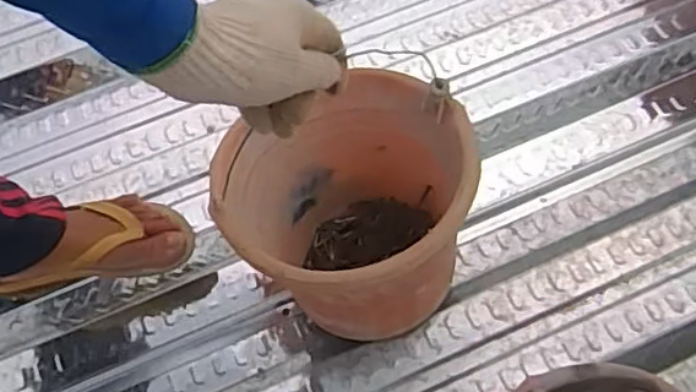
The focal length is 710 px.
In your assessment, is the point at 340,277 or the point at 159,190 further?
the point at 159,190

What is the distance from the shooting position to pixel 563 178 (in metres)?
0.912

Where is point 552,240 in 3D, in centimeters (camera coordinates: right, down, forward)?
(25.4, 5.6, 87.8)

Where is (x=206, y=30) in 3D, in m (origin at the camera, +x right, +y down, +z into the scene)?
(-0.083, -0.097, 0.413)

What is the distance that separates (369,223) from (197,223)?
0.208 m

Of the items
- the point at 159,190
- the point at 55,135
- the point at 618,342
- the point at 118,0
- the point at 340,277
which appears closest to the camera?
the point at 118,0

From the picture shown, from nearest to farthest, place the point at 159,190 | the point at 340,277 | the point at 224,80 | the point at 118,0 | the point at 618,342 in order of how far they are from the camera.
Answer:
the point at 118,0, the point at 224,80, the point at 340,277, the point at 618,342, the point at 159,190

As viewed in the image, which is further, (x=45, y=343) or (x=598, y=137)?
(x=598, y=137)

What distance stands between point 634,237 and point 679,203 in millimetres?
74

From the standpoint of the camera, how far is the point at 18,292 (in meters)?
0.801

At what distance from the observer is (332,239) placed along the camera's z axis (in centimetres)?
85.8

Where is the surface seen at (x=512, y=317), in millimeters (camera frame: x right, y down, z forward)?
(185, 137, 790)

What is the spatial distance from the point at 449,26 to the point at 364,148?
29.3 cm

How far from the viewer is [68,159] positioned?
0.931m

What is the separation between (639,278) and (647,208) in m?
0.121

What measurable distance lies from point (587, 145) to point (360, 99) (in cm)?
33.5

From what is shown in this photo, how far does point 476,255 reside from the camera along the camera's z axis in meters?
0.876

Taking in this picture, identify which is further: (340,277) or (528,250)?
(528,250)

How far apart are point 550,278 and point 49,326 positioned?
1.933 ft

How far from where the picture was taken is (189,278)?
0.864 m

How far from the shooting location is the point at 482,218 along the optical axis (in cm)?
89.7

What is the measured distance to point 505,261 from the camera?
34.14 inches

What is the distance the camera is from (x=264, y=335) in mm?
832
